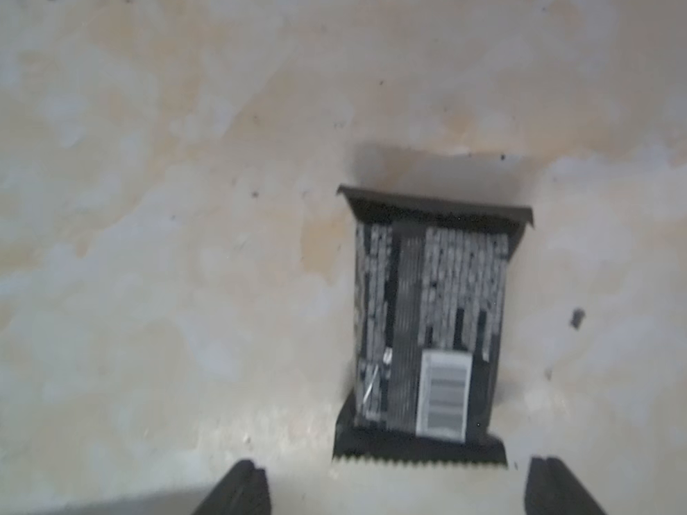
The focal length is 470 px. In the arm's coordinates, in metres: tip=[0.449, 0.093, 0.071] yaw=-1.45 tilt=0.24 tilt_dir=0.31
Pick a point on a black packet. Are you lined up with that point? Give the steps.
Black packet: at (434, 250)
Spot straight below the gripper: (410, 351)
Gap right in the picture ≈ 0.006 m
Gap up in the picture ≈ 0.027 m
Picture right, in the arm's axes = (cos(yaw), sin(yaw)) = (cos(-1.45), sin(-1.45)) = (0.121, -0.993)
Picture up, in the arm's axes = (-sin(yaw), cos(yaw)) = (0.993, 0.121)
Move = gap right × picture right + gap up × picture up = 0.006 × (0.121, -0.993) + 0.027 × (0.993, 0.121) = (0.028, -0.003) m
Target = tip + move = (0.449, 0.093) + (0.028, -0.003) = (0.477, 0.090) m
Length of the move = √(0.028² + (-0.003)²) = 0.028 m
Lined up (within 0.02 m)? 0.028 ≥ 0.02, so no
